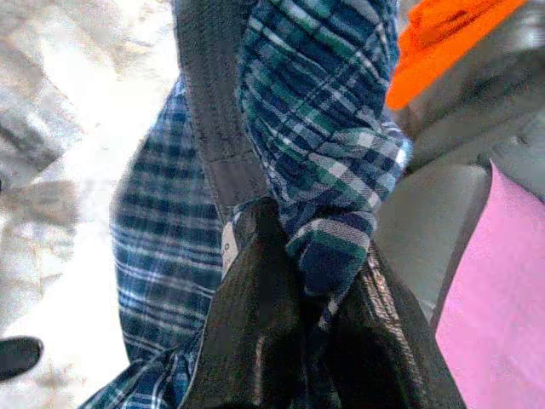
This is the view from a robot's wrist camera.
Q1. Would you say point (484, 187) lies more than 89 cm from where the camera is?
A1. no

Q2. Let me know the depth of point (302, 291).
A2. 0.065 m

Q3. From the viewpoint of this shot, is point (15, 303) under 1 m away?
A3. yes

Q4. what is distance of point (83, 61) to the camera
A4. 0.818 m

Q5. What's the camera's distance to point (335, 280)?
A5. 0.061 m

